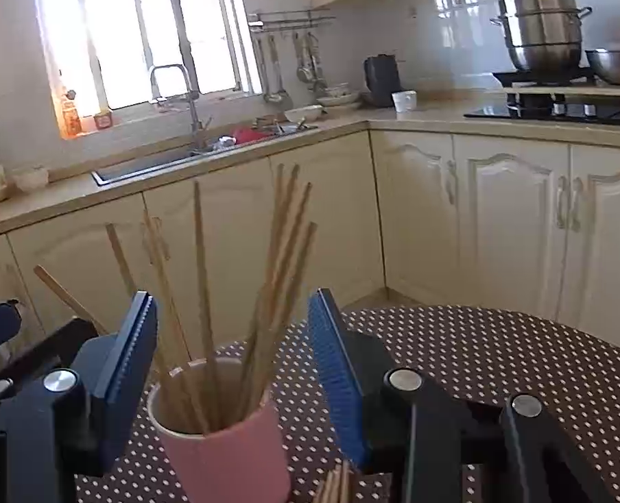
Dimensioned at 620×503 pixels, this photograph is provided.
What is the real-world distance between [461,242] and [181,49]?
145.7 centimetres

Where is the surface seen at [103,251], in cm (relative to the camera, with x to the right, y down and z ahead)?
(-58.7, 0.9, 112.3)

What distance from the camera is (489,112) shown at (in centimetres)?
123.3

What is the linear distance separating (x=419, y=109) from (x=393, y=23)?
651mm

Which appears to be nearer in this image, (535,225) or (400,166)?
(535,225)

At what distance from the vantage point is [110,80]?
1.590 m

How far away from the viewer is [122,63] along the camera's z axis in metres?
1.607

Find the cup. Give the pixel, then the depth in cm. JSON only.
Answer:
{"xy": [230, 464], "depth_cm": 24.1}

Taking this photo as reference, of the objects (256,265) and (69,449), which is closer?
(69,449)

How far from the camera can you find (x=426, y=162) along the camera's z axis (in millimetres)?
1344

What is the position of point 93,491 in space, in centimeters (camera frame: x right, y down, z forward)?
(-17.7, 22.2, 29.8)

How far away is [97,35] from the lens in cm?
150.8

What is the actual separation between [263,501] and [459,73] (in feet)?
6.046

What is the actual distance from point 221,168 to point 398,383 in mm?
1240

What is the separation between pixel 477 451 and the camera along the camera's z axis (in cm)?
7.6

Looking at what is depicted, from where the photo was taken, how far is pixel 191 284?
1.297 m

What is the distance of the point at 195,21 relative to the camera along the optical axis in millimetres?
1769

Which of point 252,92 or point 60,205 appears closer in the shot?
point 60,205
